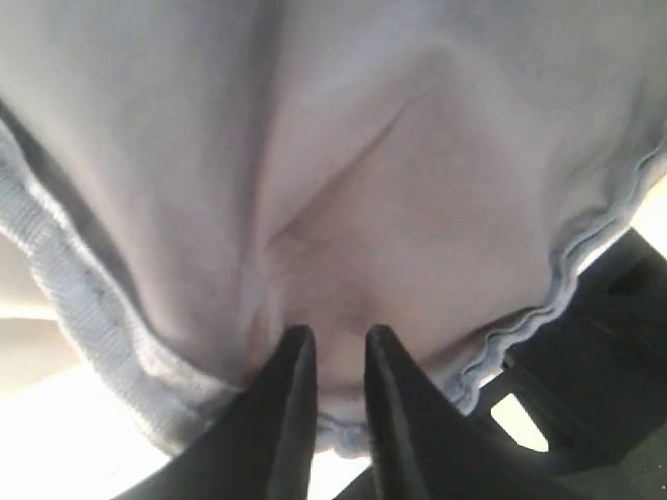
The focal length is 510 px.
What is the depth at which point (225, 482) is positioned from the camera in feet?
0.204

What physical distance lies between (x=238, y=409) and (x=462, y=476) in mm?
36

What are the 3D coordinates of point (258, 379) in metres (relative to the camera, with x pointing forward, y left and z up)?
(0.091, 0.013, -0.027)

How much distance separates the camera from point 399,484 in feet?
0.230

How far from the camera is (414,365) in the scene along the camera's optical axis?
0.096 meters

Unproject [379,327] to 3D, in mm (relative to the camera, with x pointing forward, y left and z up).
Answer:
(115, -11, -23)

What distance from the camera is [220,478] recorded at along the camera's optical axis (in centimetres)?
6.3

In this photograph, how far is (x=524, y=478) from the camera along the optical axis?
6.3 centimetres

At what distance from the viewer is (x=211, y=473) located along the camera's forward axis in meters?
0.065

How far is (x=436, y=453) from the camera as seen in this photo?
0.226 ft

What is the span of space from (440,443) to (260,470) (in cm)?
2.5

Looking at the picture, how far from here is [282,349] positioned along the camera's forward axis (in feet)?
0.335

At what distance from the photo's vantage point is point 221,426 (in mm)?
77

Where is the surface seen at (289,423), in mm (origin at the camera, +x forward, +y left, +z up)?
(79, 7, -30)
